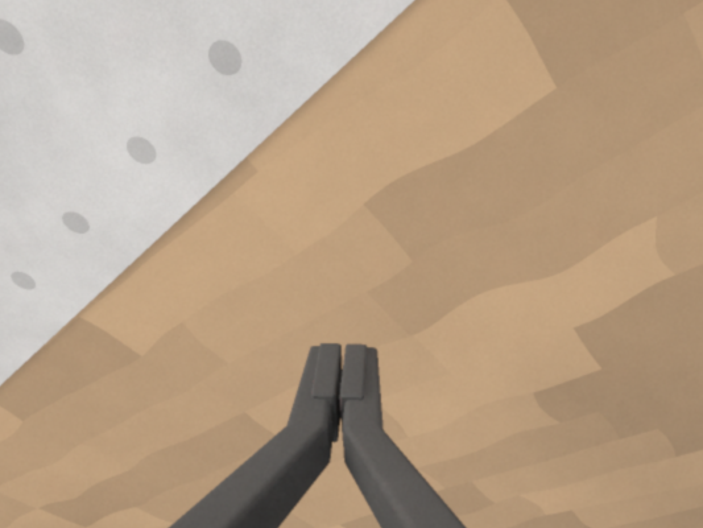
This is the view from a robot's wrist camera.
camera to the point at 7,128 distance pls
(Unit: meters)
Maybe 0.154 m.
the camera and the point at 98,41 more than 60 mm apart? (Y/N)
Y
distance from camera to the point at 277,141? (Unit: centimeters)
The depth is 14.8 cm.
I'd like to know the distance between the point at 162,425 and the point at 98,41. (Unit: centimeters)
It's about 19.2 cm.
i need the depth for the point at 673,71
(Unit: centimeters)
Depth: 12.3 cm.
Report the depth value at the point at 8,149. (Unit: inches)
6.3 in.
